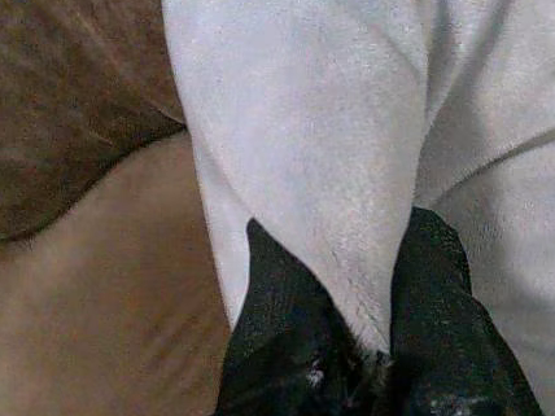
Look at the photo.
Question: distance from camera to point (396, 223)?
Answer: 6.4 centimeters

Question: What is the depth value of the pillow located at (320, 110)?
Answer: 6.7 centimeters

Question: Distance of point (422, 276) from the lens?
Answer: 6.3 centimeters

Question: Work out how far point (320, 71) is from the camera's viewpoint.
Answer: 7.1 centimeters

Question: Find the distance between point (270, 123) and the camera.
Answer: 7.2 centimeters

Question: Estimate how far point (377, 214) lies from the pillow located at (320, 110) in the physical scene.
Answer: 1.5 centimeters

